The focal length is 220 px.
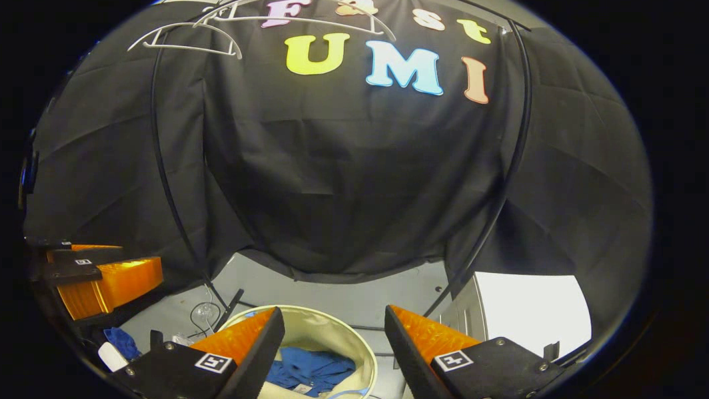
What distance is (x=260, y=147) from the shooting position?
818mm

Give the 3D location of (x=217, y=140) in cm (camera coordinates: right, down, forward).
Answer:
(-61.5, -32.2, 80.0)

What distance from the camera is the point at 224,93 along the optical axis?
708 mm

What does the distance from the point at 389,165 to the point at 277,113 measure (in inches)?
20.56

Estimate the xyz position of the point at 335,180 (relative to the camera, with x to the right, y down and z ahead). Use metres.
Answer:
(-0.080, -0.092, 0.903)

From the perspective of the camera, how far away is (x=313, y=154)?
0.85 metres

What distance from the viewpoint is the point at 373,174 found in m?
0.90

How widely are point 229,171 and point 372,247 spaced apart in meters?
0.83

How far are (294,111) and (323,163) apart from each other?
0.27 meters

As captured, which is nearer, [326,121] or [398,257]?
[326,121]

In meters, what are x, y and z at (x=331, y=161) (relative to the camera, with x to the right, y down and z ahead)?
(-0.092, -0.177, 0.866)

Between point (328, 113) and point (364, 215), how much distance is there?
0.53m

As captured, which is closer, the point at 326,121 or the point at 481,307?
the point at 481,307

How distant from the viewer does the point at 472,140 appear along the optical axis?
86.4 cm

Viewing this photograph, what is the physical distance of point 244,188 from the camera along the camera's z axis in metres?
0.90

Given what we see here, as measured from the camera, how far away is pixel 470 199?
3.298ft

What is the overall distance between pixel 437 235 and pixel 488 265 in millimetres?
352

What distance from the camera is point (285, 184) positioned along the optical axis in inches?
35.26

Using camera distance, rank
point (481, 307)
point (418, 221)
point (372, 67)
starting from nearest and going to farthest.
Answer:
point (481, 307), point (372, 67), point (418, 221)

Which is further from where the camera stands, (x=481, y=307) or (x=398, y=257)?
(x=398, y=257)

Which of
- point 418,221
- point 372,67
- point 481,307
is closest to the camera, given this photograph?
point 481,307

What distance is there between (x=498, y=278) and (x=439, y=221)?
2.030 feet

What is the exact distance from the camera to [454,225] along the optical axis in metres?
1.07
